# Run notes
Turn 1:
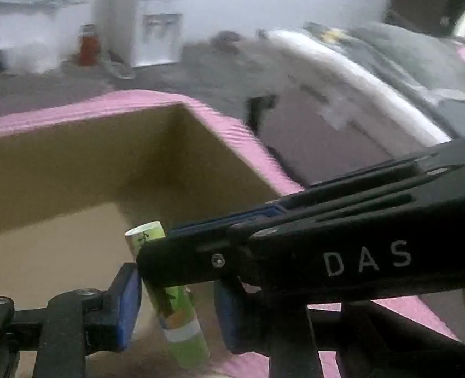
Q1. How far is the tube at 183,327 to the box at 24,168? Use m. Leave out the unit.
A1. 0.261

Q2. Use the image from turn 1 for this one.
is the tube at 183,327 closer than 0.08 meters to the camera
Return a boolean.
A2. false

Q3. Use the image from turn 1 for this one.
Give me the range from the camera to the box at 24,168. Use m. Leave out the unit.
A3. 0.335

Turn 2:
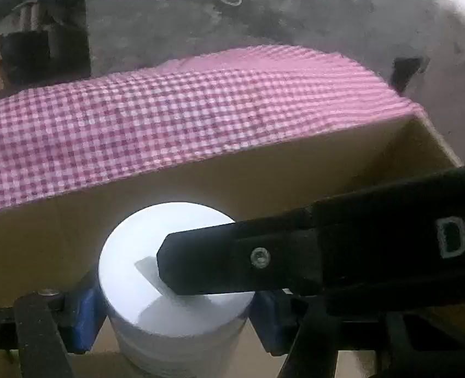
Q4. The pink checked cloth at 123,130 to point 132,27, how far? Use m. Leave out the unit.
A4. 1.087

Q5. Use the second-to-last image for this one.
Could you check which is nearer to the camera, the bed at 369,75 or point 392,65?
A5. bed at 369,75

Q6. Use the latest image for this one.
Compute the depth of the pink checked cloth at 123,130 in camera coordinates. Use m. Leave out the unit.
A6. 0.332

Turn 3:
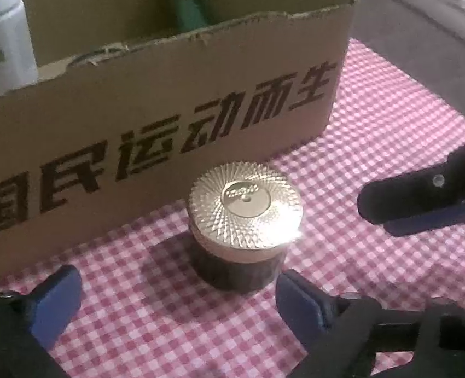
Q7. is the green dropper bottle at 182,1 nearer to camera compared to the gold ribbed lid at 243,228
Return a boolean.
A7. false

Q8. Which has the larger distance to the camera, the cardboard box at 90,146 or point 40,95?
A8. cardboard box at 90,146

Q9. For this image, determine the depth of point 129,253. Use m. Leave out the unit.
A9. 0.217

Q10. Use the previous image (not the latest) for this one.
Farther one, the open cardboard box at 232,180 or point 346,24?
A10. point 346,24

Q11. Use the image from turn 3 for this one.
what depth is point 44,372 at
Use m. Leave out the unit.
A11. 0.063

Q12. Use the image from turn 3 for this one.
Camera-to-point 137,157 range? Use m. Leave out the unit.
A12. 0.197

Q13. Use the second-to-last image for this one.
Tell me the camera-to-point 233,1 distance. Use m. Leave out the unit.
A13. 1.478

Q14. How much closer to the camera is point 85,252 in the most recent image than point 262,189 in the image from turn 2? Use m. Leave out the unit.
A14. 0.034

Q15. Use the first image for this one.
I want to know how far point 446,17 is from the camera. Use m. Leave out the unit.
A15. 2.343

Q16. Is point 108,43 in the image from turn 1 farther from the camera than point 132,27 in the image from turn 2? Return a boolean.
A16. true

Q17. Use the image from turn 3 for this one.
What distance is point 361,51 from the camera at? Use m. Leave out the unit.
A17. 0.408

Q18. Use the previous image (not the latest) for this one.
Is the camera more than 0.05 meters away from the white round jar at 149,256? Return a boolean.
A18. true

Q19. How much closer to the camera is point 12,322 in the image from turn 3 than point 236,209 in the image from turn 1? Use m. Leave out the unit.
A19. 0.287

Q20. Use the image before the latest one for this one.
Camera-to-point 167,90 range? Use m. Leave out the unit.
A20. 0.358

